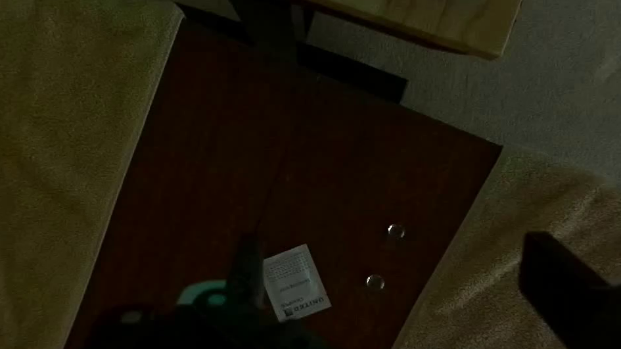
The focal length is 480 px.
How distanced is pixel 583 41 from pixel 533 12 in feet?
0.49

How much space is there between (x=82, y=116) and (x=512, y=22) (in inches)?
19.05

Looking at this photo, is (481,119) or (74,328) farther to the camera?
(481,119)

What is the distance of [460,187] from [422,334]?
0.18 m

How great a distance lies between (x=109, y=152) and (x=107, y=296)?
0.559 feet

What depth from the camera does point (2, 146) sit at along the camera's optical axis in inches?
21.28

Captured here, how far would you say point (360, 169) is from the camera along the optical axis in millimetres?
549

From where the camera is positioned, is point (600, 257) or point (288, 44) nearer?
point (600, 257)

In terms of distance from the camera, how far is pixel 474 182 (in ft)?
1.80

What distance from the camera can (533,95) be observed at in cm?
127.8

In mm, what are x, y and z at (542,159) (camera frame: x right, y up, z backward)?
(259, 17, -543)

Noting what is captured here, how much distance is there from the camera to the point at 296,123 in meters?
0.55

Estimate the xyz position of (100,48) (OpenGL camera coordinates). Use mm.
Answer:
(-232, 139, -534)

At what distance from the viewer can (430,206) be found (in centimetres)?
55.0

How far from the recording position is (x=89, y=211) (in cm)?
55.0

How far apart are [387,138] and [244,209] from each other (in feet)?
0.60

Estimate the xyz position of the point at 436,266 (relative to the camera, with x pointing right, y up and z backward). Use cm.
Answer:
(14.5, -10.6, -55.4)

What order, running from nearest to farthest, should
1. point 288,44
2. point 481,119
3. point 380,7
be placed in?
1. point 380,7
2. point 288,44
3. point 481,119

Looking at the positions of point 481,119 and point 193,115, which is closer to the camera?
point 193,115

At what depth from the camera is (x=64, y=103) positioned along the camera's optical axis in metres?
0.54

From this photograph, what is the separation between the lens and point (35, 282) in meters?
0.55

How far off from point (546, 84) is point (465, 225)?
0.90 m

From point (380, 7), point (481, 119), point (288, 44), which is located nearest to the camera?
point (380, 7)
